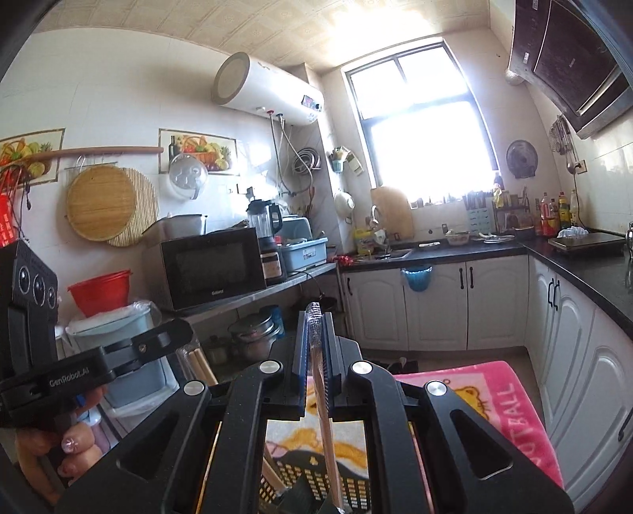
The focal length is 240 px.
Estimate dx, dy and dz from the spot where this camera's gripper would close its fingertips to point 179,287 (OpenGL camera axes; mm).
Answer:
(-496, -62, -659)

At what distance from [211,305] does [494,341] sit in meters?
1.599

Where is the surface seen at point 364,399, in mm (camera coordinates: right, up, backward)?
(16, -45, -69)

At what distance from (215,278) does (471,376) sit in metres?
0.900

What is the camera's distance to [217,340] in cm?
114.4

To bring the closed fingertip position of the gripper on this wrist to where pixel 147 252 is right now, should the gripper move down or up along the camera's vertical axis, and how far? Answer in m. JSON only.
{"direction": "up", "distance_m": 0.072}

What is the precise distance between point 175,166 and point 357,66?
2.084 meters

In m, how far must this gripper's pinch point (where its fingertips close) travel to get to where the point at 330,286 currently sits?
1.614

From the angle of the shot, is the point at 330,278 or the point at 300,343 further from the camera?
the point at 330,278

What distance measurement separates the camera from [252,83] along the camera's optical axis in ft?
3.870

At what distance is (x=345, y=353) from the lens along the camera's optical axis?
93 millimetres

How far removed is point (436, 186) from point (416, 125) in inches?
23.03

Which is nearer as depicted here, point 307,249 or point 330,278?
point 307,249

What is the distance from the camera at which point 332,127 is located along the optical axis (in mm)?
2065

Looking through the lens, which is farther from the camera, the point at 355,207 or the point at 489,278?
the point at 355,207

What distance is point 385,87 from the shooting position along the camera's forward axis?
6.100ft

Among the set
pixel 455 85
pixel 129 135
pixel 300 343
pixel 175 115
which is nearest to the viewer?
pixel 300 343

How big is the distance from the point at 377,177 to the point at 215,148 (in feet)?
4.623

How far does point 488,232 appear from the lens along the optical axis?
1.472 metres

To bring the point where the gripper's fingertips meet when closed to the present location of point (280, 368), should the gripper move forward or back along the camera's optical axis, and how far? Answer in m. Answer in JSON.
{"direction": "back", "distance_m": 0.050}

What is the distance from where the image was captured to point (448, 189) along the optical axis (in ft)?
5.638

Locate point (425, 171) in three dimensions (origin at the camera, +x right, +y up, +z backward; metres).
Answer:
(0.947, 0.757, -1.818)

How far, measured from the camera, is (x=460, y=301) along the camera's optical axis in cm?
125.4

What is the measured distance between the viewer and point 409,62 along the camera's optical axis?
165.3cm

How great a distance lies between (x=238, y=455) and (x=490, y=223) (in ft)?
6.527

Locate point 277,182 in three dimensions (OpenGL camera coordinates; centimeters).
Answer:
(-28.4, 60.9, -182.2)

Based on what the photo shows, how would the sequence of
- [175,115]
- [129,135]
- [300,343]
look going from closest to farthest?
[300,343]
[129,135]
[175,115]
